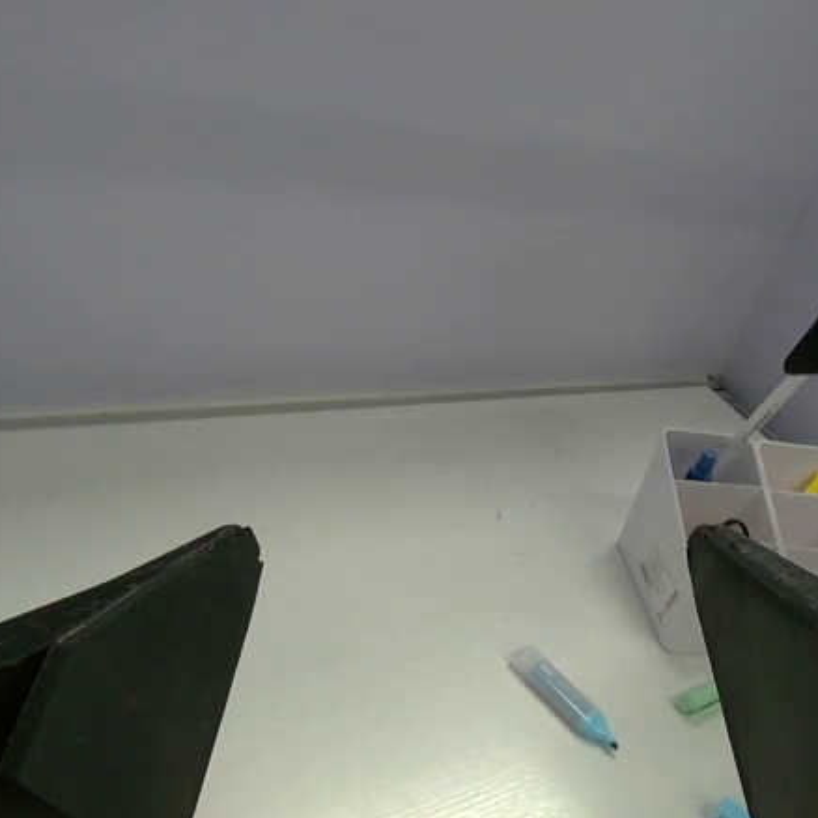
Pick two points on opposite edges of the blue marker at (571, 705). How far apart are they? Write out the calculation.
Physical span: about 10.5 cm
Opposite edges: (515, 649), (615, 750)
Span in pixels = sqrt((615 - 515)^2 + (750 - 649)^2) = 142 px
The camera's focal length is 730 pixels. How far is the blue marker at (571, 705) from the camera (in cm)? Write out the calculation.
Distance = focal length * physical span / span in pixels = 730 * 10.5 / 142 = 54.0 cm
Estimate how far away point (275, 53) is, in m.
0.588
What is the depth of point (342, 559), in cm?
60.9
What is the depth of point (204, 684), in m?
0.125
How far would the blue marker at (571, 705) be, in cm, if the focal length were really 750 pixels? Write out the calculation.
Distance = focal length * physical span / span in pixels = 750 * 10.5 / 142 = 55.5 cm
